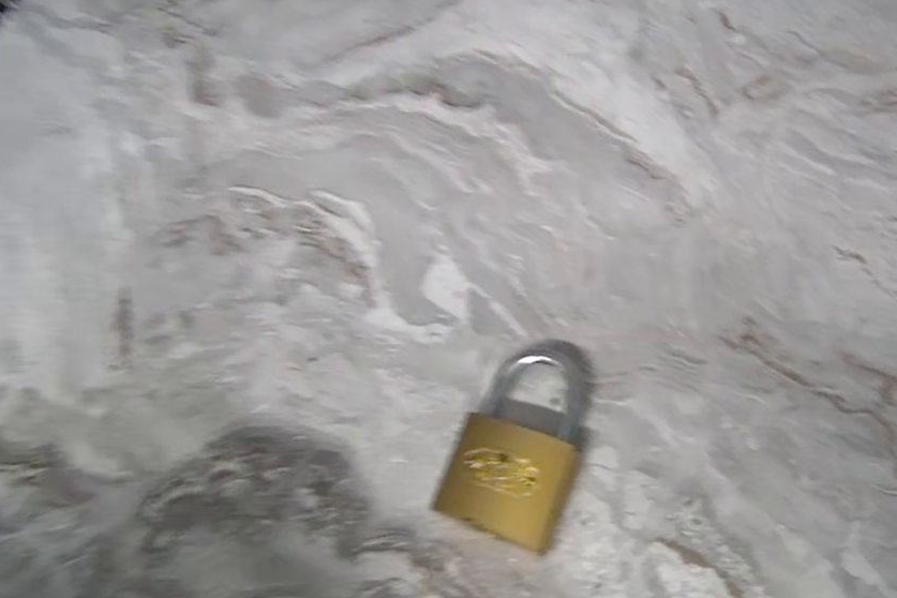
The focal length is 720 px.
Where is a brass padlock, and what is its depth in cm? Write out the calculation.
Location: (506, 488)
Endpoints: (488, 531), (561, 342)
Span in pixels = √((561 - 488)² + (531 - 342)²) = 203 px
Real span ≈ 7.9 cm
Depth = focal length × real span / span in pixels = 720 × 7.9 / 203 = 28.0 cm
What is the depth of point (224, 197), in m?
0.398
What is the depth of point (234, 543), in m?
0.312
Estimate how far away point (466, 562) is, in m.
0.277
